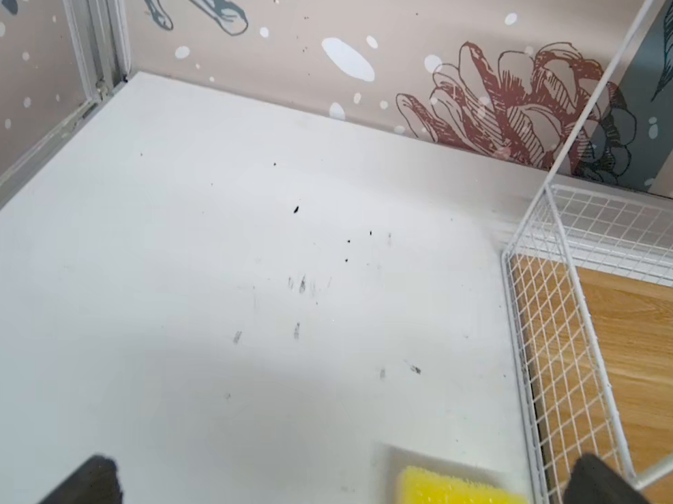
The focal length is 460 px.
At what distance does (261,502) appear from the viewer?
10.09 inches

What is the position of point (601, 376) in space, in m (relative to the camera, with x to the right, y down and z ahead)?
(0.137, 0.059, 0.243)

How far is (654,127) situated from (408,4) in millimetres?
293

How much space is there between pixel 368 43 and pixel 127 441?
1.306 feet

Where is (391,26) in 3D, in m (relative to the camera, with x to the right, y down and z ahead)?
(0.056, -0.218, 0.457)

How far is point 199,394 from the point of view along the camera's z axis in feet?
0.94

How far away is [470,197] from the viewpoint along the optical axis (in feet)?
1.46

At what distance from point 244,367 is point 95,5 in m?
0.39

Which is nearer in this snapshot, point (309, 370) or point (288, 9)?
point (309, 370)

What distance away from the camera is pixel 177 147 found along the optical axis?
425mm

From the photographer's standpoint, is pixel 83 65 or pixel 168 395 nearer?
pixel 168 395

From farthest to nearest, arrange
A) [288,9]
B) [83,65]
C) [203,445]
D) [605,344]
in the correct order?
[83,65], [288,9], [605,344], [203,445]

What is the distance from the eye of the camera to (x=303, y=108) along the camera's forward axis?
0.53 m

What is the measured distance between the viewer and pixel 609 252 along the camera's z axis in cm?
42.1

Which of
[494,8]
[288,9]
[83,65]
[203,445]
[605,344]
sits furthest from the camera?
[83,65]

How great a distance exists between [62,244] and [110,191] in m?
0.06

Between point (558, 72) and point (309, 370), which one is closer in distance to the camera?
point (309, 370)

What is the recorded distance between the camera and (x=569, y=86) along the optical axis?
1.547 ft

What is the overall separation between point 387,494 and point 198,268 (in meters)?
0.19

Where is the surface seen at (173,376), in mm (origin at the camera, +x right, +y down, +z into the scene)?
(-100, 70, 290)

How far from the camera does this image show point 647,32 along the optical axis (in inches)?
16.83

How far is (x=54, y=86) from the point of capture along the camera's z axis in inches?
18.50

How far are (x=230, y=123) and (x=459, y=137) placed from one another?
0.26 metres
